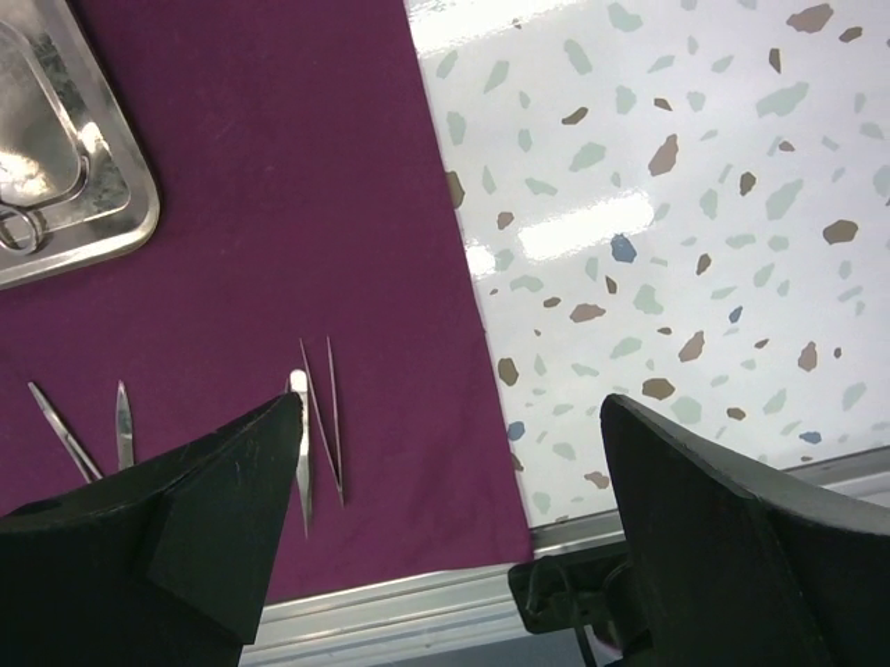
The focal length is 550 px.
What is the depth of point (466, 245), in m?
0.317
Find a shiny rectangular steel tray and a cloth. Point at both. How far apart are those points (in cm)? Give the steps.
Shiny rectangular steel tray: at (78, 193), depth ≈ 30.3 cm
Cloth: at (280, 114), depth ≈ 28.7 cm
Gap in the image plane ≈ 12.4 cm
Depth gap = 30.3 − 28.7 = 1.6 cm
Total distance = √(gap in the image plane² + depth gap²) = √(12.4² + 1.6²) = 12.5 cm
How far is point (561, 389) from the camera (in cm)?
35.6
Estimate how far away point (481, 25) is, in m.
0.270
